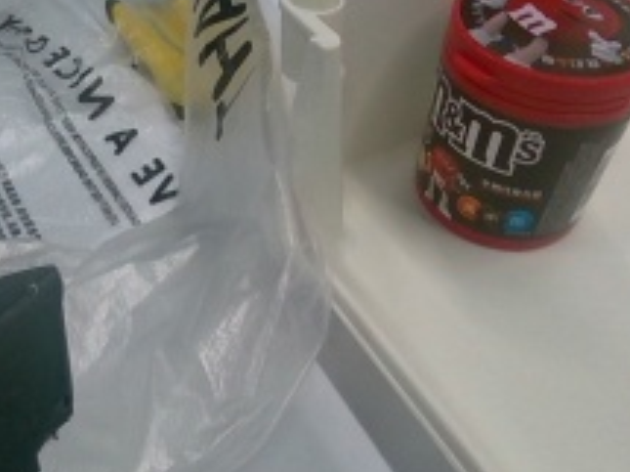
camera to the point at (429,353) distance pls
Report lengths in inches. about 8.0 inches
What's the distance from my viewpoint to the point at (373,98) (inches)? about 9.3 inches
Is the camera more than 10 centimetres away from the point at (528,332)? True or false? true
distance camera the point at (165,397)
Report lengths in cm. about 14.1 centimetres
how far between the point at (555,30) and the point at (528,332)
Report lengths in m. about 0.094 metres
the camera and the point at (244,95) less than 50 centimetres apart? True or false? true
